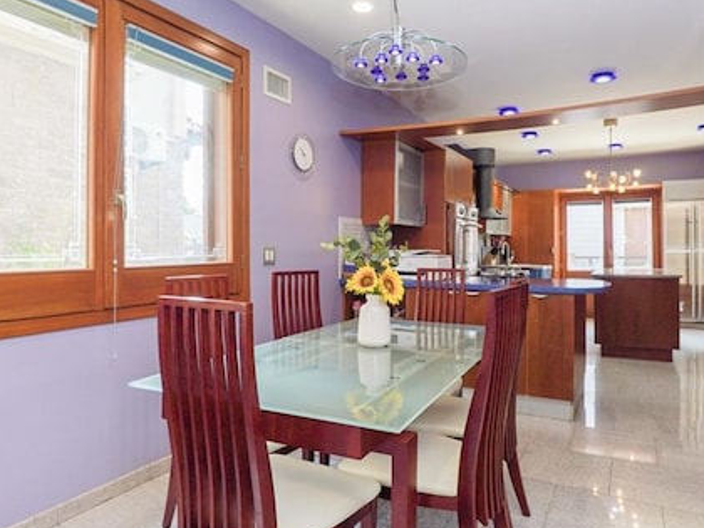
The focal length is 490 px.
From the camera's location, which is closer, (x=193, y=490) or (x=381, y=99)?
(x=193, y=490)

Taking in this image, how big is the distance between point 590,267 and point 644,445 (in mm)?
5701

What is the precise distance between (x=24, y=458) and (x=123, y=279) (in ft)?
2.67

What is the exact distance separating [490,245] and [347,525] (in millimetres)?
6493

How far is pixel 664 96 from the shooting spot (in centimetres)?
306

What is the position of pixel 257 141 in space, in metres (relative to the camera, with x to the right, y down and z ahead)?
(-0.62, -0.81, 3.23)

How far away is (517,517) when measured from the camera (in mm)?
2133

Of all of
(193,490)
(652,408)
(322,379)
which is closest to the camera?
(193,490)

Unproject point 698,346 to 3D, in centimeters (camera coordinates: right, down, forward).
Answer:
(400, 94, 559)

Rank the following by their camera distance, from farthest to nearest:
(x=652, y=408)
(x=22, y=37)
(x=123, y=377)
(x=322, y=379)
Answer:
(x=652, y=408) → (x=123, y=377) → (x=22, y=37) → (x=322, y=379)

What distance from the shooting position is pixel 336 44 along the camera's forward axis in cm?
359

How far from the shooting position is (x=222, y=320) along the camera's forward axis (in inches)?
47.3

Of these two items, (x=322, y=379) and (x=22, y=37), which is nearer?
(x=322, y=379)

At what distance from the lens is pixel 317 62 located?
3.79 m

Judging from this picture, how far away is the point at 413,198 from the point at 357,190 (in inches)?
25.0

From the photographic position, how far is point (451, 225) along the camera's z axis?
514 centimetres

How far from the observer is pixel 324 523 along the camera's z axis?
4.48 feet

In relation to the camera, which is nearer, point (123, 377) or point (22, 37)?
point (22, 37)

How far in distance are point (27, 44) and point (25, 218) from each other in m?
0.73

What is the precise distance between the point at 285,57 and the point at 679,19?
2598 millimetres

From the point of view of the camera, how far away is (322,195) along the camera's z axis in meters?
3.89

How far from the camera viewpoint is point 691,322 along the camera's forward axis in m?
6.92

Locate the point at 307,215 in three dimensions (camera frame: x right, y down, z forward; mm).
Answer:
(-329, -374, 3732)
